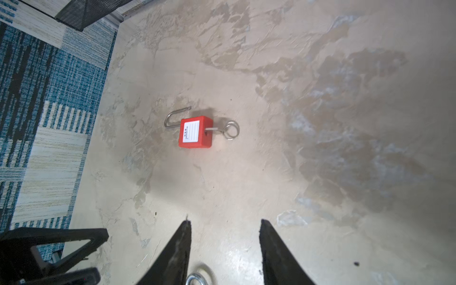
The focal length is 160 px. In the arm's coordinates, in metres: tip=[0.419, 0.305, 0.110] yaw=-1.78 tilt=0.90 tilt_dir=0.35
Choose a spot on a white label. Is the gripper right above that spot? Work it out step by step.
White label: at (190, 126)
Going straight down, the gripper lands at: (271, 211)
Offset right in the image ≈ -0.096 m
Offset up in the image ≈ 0.098 m
Image right, in the arm's axes = (cos(yaw), sin(yaw)) = (cos(-1.78), sin(-1.78)) = (-0.208, -0.978)
Image up, in the arm's axes = (-sin(yaw), cos(yaw)) = (0.978, -0.208)
Move = offset right × image right + offset up × image up = -0.096 × (-0.208, -0.978) + 0.098 × (0.978, -0.208) = (0.116, 0.074) m
New position = tip + move = (0.419, 0.305) + (0.116, 0.074) = (0.535, 0.379) m
Distance to move = √(0.116² + 0.074²) = 0.138 m
Lined up (within 0.02 m)? 0.138 ≥ 0.02, so no
